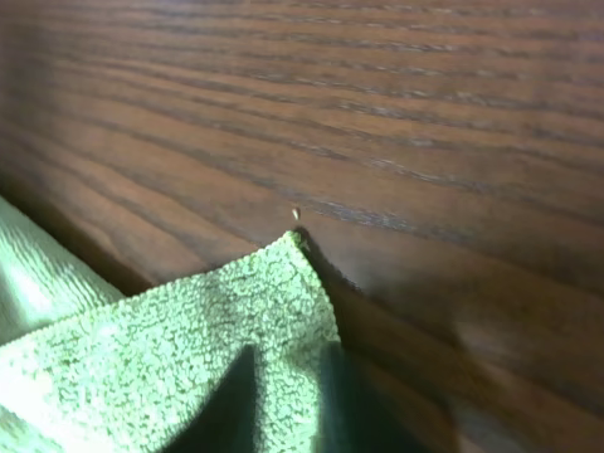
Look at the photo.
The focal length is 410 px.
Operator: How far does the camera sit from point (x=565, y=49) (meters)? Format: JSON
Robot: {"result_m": 0.10}
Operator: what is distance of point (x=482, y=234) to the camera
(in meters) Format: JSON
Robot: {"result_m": 0.11}
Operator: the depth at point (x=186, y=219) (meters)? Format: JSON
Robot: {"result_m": 0.15}
